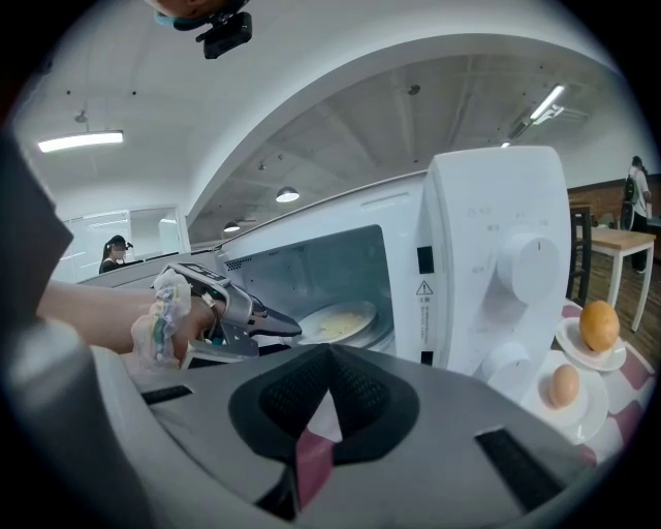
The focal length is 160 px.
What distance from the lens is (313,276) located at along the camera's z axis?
48.7cm

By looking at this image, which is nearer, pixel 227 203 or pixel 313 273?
pixel 313 273

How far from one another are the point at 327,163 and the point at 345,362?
4307mm

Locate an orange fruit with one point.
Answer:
(599,323)

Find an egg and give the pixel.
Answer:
[563, 385]

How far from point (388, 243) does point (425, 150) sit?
15.304 feet

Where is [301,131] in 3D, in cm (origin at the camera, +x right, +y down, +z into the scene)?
(-53.1, -241.6, 233.4)

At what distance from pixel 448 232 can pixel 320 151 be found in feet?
12.576

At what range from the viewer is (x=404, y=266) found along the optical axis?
12.2cm

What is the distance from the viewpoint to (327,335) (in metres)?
0.246

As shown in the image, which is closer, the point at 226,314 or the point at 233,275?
the point at 226,314

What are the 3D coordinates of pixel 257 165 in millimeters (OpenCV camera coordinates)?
(-1635, -2206, 3004)

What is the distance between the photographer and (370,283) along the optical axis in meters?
0.410

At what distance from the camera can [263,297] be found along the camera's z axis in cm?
35.3

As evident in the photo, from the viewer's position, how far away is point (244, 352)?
0.105 meters

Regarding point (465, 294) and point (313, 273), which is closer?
point (465, 294)

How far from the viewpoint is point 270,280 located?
0.374 m

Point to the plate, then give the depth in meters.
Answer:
[336,321], 0.280 meters

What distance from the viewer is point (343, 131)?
2.489 m

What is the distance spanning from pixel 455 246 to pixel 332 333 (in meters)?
0.225
